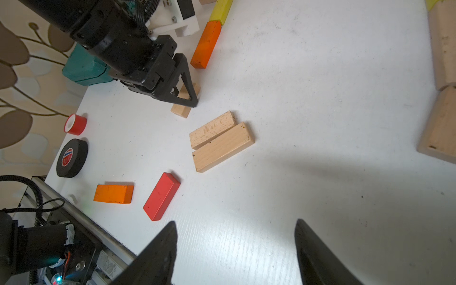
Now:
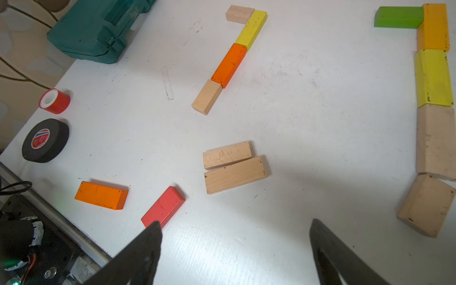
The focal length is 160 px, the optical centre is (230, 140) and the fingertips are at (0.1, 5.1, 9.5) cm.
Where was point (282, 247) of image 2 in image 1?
[278, 212]
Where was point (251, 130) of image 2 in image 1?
[234, 100]
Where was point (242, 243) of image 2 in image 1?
[237, 215]
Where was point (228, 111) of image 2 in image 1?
[210, 88]
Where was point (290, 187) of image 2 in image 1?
[280, 147]
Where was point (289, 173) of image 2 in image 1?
[277, 133]
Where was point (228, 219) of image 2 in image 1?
[221, 193]
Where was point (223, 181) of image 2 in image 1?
[209, 155]
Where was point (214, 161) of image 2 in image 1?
[200, 139]
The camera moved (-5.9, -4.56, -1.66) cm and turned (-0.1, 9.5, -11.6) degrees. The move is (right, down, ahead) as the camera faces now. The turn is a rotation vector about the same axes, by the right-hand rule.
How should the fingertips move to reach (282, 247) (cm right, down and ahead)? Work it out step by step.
In image 1: (278, 212)
Lens distortion: small
With the camera's turn undone = (278, 212) rotated by (0.1, -9.5, 11.6) degrees = (236, 215)
Disparity in x = 236 - 282 = -46 px
Pixels from centre = 236 - 230 = 6 px
Depth = (focal length * move right - pixels from centre * move ahead) / disparity = (160 * (-5.9) - 6 * (-1.66)) / (-46) = (-944 - (-9.96)) / (-46) = -934.04 / (-46) = 20.3 cm
Right of the camera ~ 6.6 cm
Down from the camera ~ 12.7 cm
Offset = (right, down, depth) - fingertips = (6.6, 12.7, 20.3) - (0.1, 5.1, 9.5) = (6.5, 7.6, 10.8) cm
Between the fingers? no
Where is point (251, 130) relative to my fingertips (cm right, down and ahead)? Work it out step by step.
In image 1: (234, 100)
Lens distortion: small
With the camera's turn undone = (234, 100) rotated by (0.1, -9.5, 11.6) degrees = (216, 98)
Disparity in x = 216 - 251 = -35 px
Pixels from centre = 216 - 230 = -14 px
Depth = (focal length * move right - pixels from centre * move ahead) / disparity = (160 * (-5.9) - (-14) * (-1.66)) / (-35) = (-944 - 23.24) / (-35) = -967.24 / (-35) = 27.6 cm
Right of the camera = (x - centre x) * depth / focal length = (251 - 230) * 27.6 / 160 = 3.6 cm
Down from the camera = (y - centre y) * depth / focal length = (130 - 140) * 27.6 / 160 = -1.7 cm
Offset = (right, down, depth) - fingertips = (3.6, -1.7, 27.6) - (0.1, 5.1, 9.5) = (3.5, -6.8, 18.1) cm
Between the fingers? no
